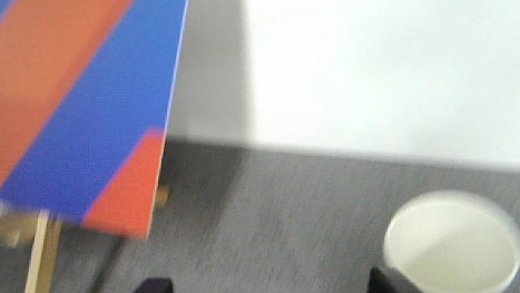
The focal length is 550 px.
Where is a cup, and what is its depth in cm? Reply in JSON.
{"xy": [451, 241], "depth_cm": 41.8}
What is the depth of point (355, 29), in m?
0.544
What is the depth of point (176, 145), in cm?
70.4
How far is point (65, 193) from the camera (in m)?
0.429
